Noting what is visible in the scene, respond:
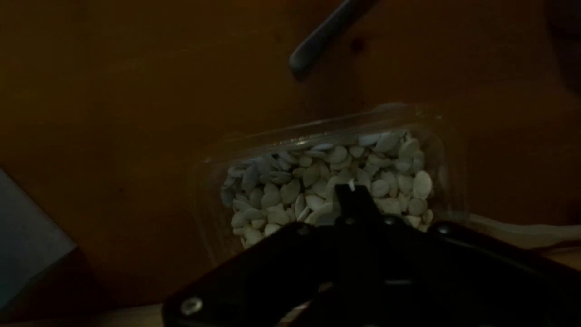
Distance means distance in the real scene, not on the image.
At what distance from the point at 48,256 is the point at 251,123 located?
0.775ft

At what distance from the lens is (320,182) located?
24.2cm

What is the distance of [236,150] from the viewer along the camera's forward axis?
0.939 ft

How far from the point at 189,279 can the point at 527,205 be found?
31.9 cm

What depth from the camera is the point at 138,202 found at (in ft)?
1.035

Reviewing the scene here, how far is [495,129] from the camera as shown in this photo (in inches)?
10.25

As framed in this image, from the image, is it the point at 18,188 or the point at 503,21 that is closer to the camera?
the point at 503,21

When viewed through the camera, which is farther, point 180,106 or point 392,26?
point 180,106

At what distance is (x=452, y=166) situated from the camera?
275 millimetres

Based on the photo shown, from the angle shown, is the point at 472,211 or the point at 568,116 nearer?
the point at 568,116

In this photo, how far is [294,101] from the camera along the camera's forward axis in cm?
26.7

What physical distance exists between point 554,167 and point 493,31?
0.121 m

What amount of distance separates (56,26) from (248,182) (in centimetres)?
20.1

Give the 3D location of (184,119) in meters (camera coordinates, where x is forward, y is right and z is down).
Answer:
(0.282, -0.092, -0.040)

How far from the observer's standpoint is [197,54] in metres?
0.262

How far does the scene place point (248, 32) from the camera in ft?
0.827

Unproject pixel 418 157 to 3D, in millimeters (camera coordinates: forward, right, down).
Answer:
(232, 87, -6)
